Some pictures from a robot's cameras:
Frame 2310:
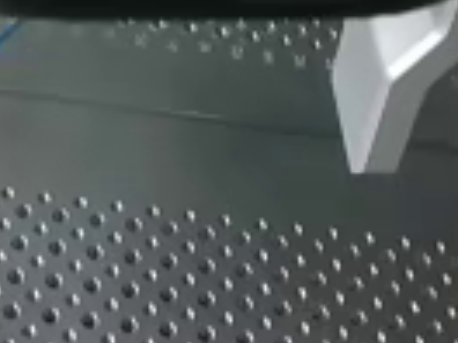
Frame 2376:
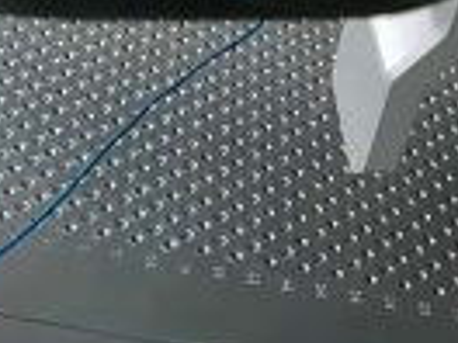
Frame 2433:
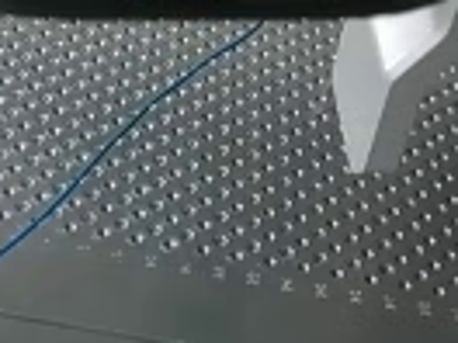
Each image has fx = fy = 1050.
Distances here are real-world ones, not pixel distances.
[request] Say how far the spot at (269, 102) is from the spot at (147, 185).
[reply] 128 mm.
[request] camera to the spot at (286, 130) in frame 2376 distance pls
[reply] 722 mm.
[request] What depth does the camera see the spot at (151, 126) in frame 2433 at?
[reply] 694 mm.
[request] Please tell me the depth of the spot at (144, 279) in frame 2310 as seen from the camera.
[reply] 552 mm.
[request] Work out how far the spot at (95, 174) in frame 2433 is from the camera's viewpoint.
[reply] 655 mm.
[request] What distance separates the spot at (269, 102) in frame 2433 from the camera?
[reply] 739 mm.
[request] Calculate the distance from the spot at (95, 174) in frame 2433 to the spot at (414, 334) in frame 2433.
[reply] 209 mm.
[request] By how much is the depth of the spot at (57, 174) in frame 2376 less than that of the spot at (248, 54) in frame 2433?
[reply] 132 mm.
